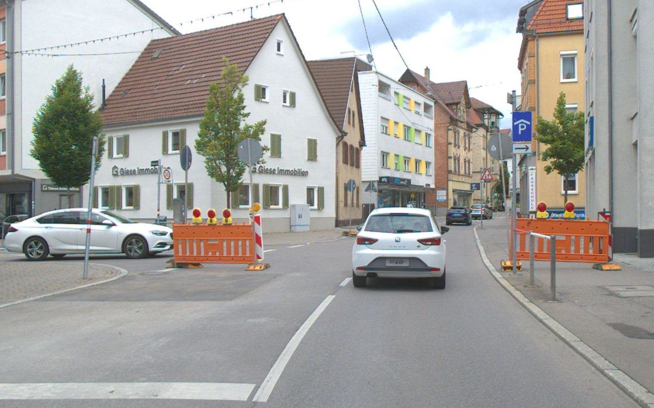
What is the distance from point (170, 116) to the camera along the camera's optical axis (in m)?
35.7

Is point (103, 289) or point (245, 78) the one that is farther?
point (245, 78)

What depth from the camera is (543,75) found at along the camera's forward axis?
4167cm

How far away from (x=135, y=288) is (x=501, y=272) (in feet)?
24.8

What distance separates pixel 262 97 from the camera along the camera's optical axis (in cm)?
3628

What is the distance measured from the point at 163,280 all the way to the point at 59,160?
1696 cm

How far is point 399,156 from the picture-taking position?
2752 inches

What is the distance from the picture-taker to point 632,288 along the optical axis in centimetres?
1210

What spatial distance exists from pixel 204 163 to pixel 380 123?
32981 millimetres

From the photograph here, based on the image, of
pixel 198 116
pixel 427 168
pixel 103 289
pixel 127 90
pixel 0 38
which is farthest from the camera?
pixel 427 168

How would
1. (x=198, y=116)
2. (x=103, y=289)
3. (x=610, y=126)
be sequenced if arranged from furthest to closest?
(x=198, y=116) → (x=610, y=126) → (x=103, y=289)

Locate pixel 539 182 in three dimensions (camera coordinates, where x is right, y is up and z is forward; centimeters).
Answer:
(1245, 120, 4164)

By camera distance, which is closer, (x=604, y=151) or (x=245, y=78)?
(x=604, y=151)

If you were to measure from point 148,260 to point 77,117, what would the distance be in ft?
39.0

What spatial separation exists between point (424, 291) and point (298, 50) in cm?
2757

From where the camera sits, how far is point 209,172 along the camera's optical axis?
33876 millimetres

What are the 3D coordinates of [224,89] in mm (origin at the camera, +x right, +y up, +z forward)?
(-4495, 4811, 31858)

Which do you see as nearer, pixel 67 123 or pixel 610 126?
pixel 610 126

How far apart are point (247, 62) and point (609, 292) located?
87.4 ft

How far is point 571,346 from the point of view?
778 cm

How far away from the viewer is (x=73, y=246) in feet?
69.0

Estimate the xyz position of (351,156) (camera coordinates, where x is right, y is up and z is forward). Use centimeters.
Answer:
(166, 311, 4983)

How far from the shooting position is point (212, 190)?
3375cm
